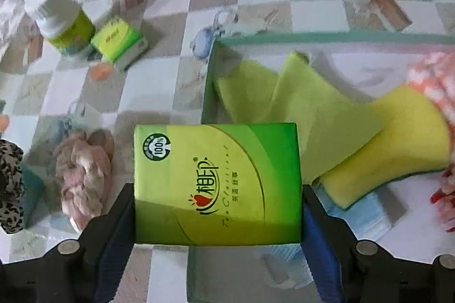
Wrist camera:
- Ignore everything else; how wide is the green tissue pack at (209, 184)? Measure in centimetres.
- 6.2 centimetres
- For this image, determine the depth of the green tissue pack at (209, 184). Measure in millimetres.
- 105 millimetres
